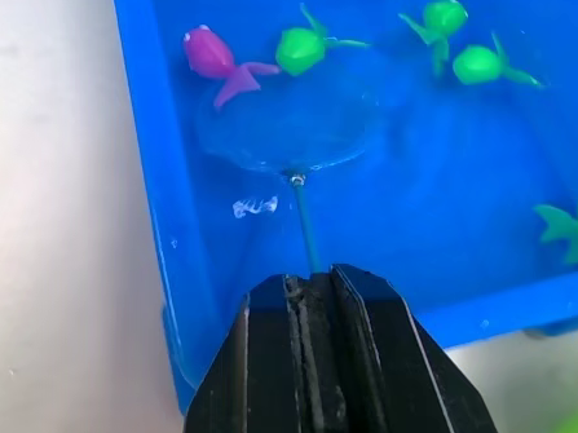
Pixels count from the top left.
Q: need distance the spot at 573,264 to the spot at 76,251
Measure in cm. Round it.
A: 19 cm
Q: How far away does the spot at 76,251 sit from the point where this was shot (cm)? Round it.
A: 19 cm
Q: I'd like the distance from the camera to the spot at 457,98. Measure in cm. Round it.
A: 23 cm
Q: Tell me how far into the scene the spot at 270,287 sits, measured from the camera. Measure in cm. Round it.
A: 8 cm
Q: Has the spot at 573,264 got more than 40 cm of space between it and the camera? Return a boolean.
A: False
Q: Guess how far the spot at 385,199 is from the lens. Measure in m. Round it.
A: 0.20 m
